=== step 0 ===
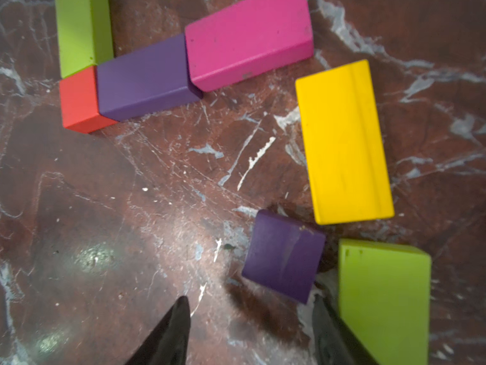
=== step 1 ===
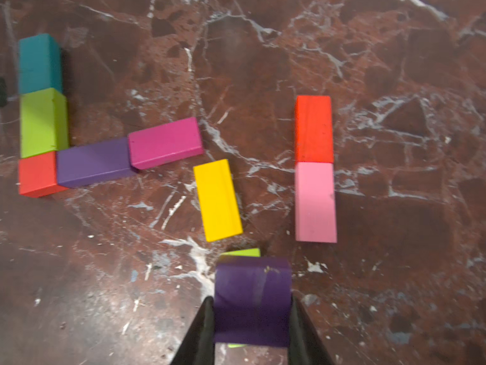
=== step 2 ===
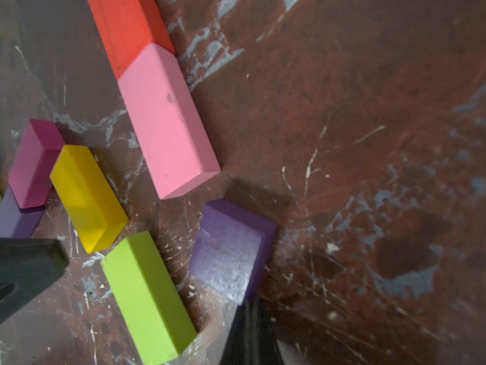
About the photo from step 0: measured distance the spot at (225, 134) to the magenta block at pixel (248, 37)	0.044 m.
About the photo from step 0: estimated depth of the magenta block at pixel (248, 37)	0.100 m.
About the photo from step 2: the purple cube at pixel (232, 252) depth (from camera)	0.083 m.
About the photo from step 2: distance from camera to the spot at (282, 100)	0.086 m.
